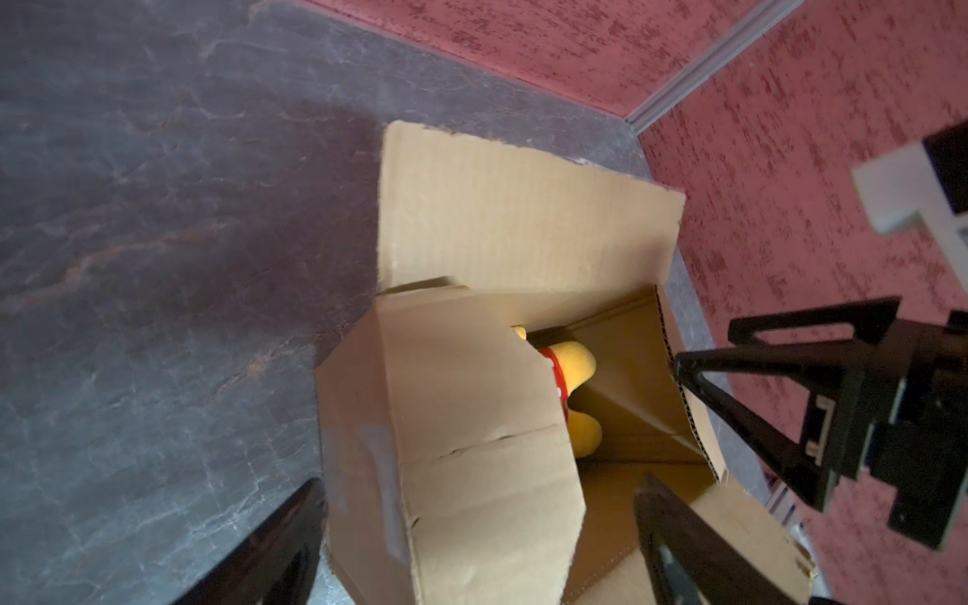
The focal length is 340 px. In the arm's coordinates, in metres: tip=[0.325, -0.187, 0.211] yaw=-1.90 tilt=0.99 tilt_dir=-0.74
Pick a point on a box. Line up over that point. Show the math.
Box: pixel (469, 513)
Where the gripper would land: (429, 489)
Gap right in the image: about 0.014 m
Gap up in the image: about -0.007 m
Image right, in the arm's axes = (cos(yaw), sin(yaw)) = (cos(-1.90), sin(-1.90)) = (-0.323, -0.946)
Image up, in the arm's axes = (-sin(yaw), cos(yaw)) = (0.946, -0.323)
Move = gap right * image right + gap up * image up = 0.014 * (-0.323, -0.946) + (-0.007) * (0.946, -0.323) = (-0.011, -0.011) m
New position = tip + move = (0.325, -0.187) + (-0.011, -0.011) = (0.314, -0.198) m
Distance to move = sqrt((-0.011)^2 + (-0.011)^2) = 0.016 m
Already lined up (within 0.02 m)? 0.016 < 0.02, so yes
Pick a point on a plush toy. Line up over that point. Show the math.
Plush toy: pixel (569, 358)
Where the gripper would land: (429, 489)
Gap right in the image: about 0.170 m
Gap up in the image: about 0.086 m
Image right, in the arm's axes = (cos(yaw), sin(yaw)) = (cos(-1.90), sin(-1.90)) = (-0.323, -0.946)
Image up, in the arm's axes = (-sin(yaw), cos(yaw)) = (0.946, -0.323)
Move = gap right * image right + gap up * image up = 0.170 * (-0.323, -0.946) + 0.086 * (0.946, -0.323) = (0.026, -0.189) m
New position = tip + move = (0.325, -0.187) + (0.026, -0.189) = (0.351, -0.376) m
Distance to move = sqrt(0.026^2 + (-0.189)^2) = 0.191 m
Already lined up (within 0.02 m)? 0.191 >= 0.02, so no
